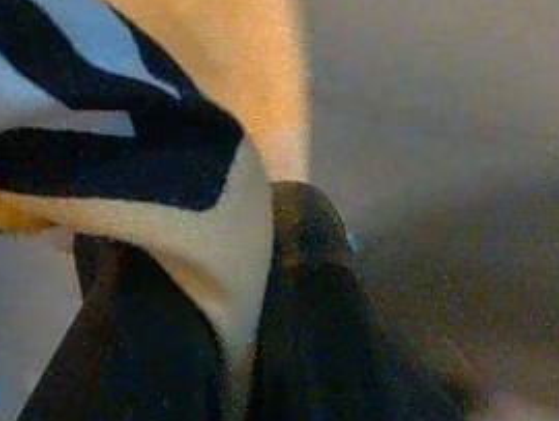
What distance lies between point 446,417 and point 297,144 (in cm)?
3.9

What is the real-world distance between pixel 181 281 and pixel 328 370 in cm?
1.3

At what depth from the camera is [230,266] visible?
0.069 meters

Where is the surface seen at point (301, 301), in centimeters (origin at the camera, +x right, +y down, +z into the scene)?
(0.2, 0.7, 7.1)

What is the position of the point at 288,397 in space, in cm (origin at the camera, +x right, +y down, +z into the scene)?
(0.1, 1.4, 6.7)

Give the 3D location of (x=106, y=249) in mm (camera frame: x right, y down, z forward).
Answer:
(-15, 3, 70)

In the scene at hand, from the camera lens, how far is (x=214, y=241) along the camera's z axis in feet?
0.224

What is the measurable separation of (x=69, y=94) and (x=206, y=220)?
0.015m

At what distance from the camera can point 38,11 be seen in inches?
2.55

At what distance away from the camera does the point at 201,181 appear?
0.070m

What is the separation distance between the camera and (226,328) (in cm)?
7.0

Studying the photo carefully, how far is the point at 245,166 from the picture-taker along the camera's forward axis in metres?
0.074

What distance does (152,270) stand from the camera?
0.069 metres

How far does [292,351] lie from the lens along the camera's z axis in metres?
0.068

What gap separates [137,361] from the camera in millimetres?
63
